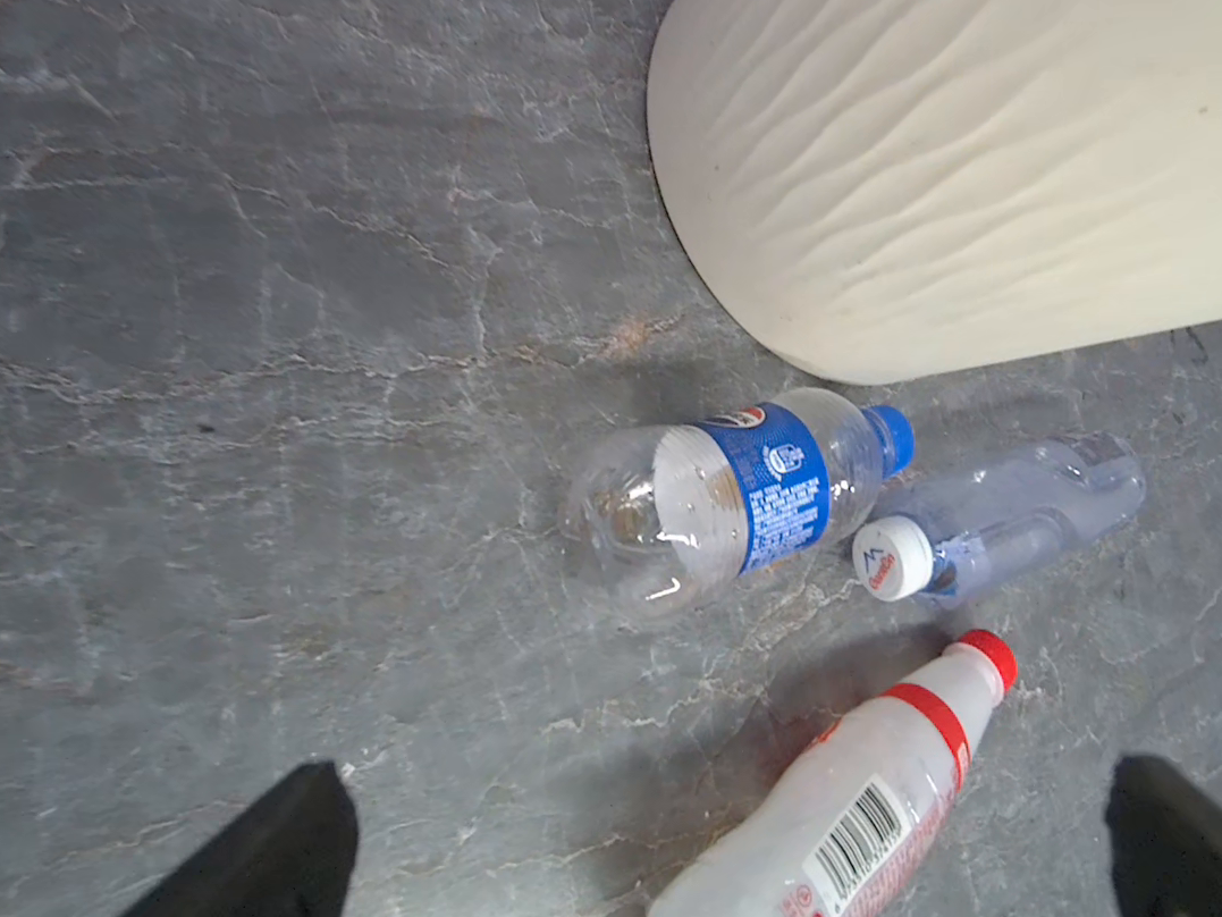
Q1. Which one, the white cap at (893, 552) or the blue-capped bottle at (689, 505), is not the leftmost of the two?
A1. The white cap.

Q2. If you nudge a selection box from the blue-capped bottle at (689, 505) to the white cap at (893, 552) on this image using arrow keys, do you press left or right?
A2. Right.

